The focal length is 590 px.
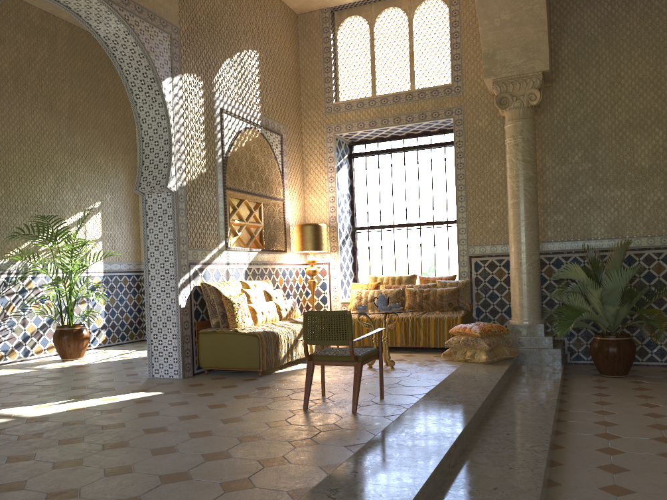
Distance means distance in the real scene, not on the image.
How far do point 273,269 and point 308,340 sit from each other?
5703 mm

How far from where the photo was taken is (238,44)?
470 inches

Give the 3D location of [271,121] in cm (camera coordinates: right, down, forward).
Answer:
(-136, -281, 1301)

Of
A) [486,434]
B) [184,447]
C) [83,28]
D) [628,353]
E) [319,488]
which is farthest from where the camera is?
[83,28]

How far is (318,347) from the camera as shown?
11477mm

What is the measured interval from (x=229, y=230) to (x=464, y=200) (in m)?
5.10

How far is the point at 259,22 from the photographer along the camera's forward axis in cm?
1278

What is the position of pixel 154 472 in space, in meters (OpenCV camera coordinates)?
(-1.53, 1.90, 4.92)

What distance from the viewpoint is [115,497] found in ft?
14.4

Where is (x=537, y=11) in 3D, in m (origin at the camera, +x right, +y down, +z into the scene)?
(3.71, -4.34, 10.97)

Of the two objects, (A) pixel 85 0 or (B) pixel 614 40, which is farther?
(B) pixel 614 40

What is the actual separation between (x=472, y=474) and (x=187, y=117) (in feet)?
25.0

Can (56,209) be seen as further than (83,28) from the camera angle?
No

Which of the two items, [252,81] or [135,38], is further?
[252,81]

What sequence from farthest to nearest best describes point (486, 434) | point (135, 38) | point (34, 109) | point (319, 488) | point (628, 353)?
point (34, 109) → point (628, 353) → point (135, 38) → point (486, 434) → point (319, 488)

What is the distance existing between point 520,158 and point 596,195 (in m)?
1.80

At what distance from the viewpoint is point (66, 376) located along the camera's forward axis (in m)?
10.3

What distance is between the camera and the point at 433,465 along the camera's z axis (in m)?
4.86

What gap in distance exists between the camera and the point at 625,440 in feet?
21.6

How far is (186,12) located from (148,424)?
7.17 metres

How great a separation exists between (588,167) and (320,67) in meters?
6.50

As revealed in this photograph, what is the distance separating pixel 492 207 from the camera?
41.5ft

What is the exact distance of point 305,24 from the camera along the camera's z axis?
14482mm
